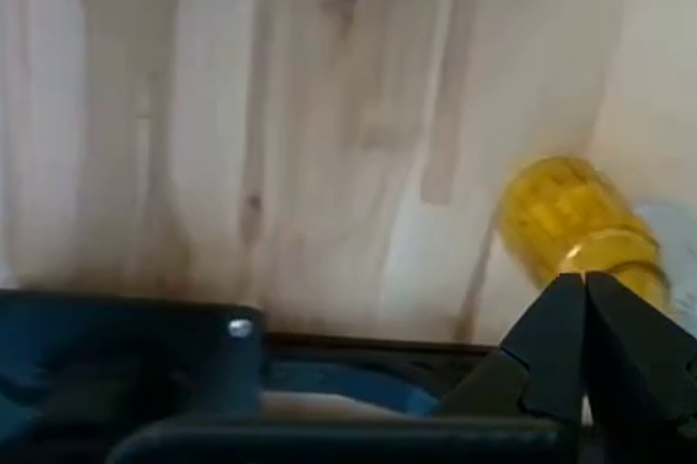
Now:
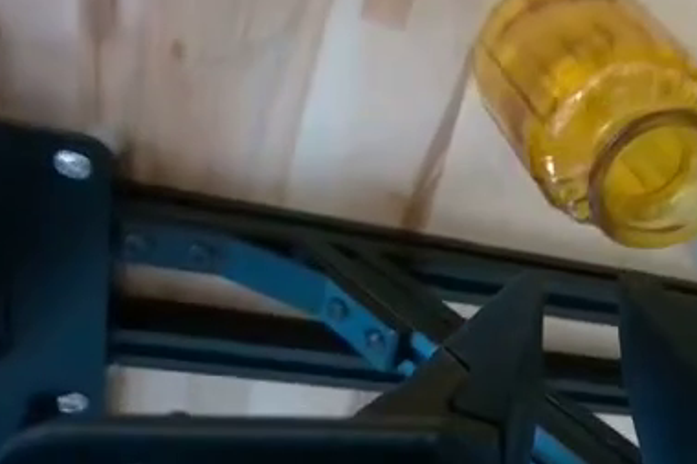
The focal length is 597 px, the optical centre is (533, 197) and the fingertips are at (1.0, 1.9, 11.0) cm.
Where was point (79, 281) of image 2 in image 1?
[241, 406]
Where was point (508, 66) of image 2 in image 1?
[521, 229]
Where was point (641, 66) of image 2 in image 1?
[610, 232]
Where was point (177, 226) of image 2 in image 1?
[306, 362]
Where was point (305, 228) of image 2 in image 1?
[392, 352]
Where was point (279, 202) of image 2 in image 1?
[370, 335]
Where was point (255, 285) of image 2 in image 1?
[361, 396]
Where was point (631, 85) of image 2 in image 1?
[605, 245]
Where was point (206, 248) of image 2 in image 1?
[327, 374]
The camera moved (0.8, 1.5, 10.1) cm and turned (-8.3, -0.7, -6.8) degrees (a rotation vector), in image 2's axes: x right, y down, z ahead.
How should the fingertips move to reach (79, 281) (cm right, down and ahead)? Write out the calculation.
Same point in image 1: (241, 406)
Lens distortion: small
Without the rotation = (241, 406) rotated by (8.3, 0.7, 6.8) degrees = (243, 279)
Parallax in x = 243 − 79 = 164 px
Pixels from centre = 243 − 533 = -290 px
Depth = (focal length × move right − pixels from centre × move ahead) / parallax = (597 × 0.8 − (-290) × 10.1) / 164 = (477.6 − (-2929)) / 164 = 3406.6 / 164 = 20.8 cm
Right of the camera ≈ -16.1 cm
Down from the camera ≈ 3.0 cm
From the fingertips = (right, down, depth) − fingertips = (-16.1, 3.0, 20.8) − (1.0, 1.9, 11.0) = (-17.1, 1.1, 9.8) cm
Is that point where the fingertips would close? no
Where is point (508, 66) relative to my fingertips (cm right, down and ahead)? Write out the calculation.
Same point in image 1: (521, 229)
Lens distortion: small
Without the rotation = (521, 229) rotated by (8.3, 0.7, 6.8) degrees = (530, 141)
Parallax in y = 141 − 66 = 75 px
Pixels from centre = 141 − 197 = -56 px
Depth = (focal length × move down − pixels from centre × move ahead) / parallax = (597 × 1.5 − (-56) × 10.1) / 75 = (895.5 − (-565.6)) / 75 = 1461.1 / 75 = 19.5 cm
Right of the camera = (x − centre x) × depth / focal length = (508 − 533) × 19.5 / 597 = -0.8 cm
Down from the camera = (y − centre y) × depth / focal length = (66 − 197) × 19.5 / 597 = -4.3 cm
From the fingertips = (right, down, depth) − fingertips = (-0.8, -4.3, 19.5) − (1.0, 1.9, 11.0) = (-1.8, -6.2, 8.5) cm
Is that point where the fingertips would close? no
